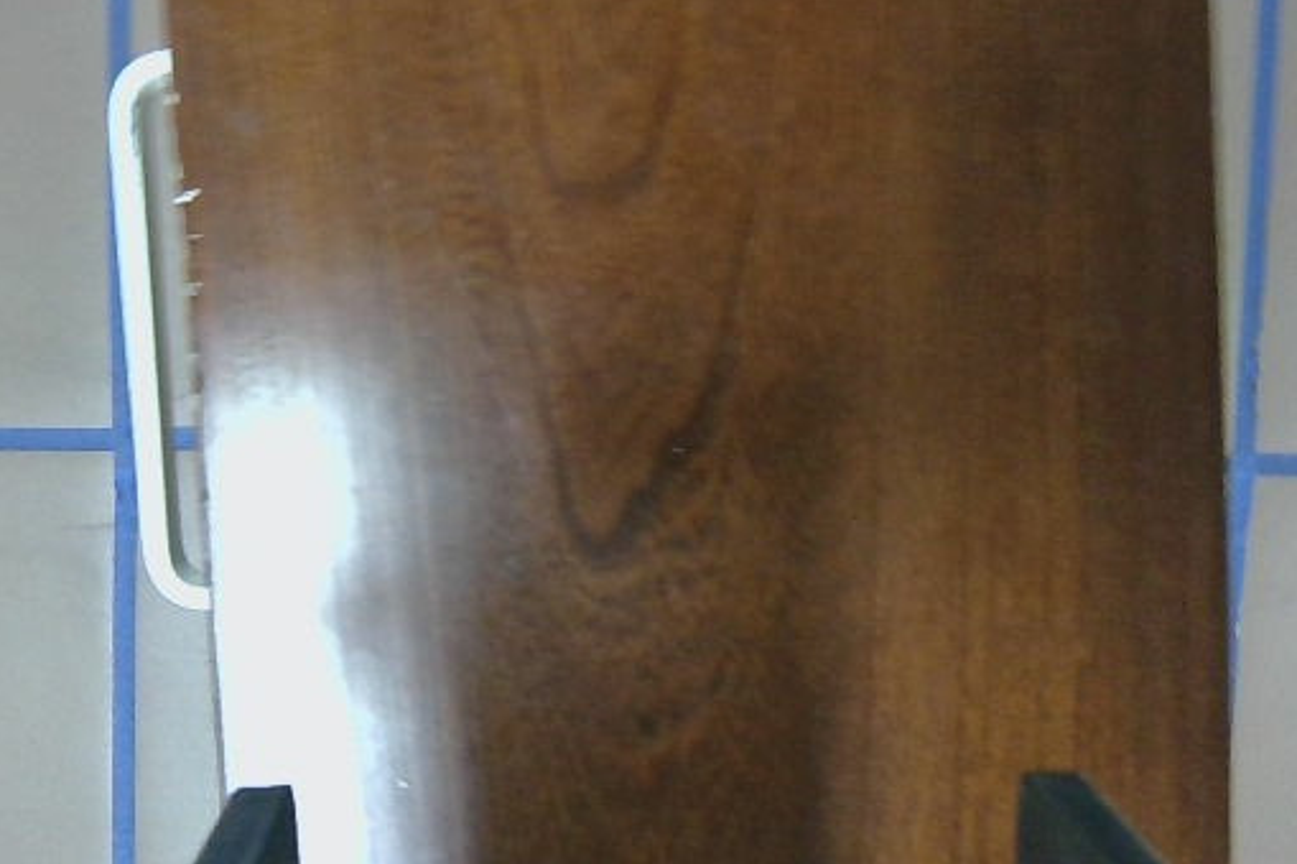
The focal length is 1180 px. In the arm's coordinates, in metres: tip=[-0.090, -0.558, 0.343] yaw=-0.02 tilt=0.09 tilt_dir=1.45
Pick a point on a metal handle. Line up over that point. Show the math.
Metal handle: pixel (146, 82)
Where the gripper would land: (605, 590)
Error right in the image ≈ -0.140 m
Error up in the image ≈ 0.152 m
Image right, in the arm's axes = (cos(yaw), sin(yaw)) = (cos(-0.02), sin(-0.02)) = (1.000, -0.020)
Image up, in the arm's axes = (-sin(yaw), cos(yaw)) = (0.020, 1.000)
Move = error right × image right + error up × image up = -0.140 × (1.000, -0.020) + 0.152 × (0.020, 1.000) = (-0.137, 0.155) m
Goal = tip + move = (-0.090, -0.558) + (-0.137, 0.155) = (-0.227, -0.403) m
Length of the move = √((-0.137)² + 0.155²) = 0.207 m
Lined up to begin with (within 0.02 m)? 0.207 ≥ 0.02, so no
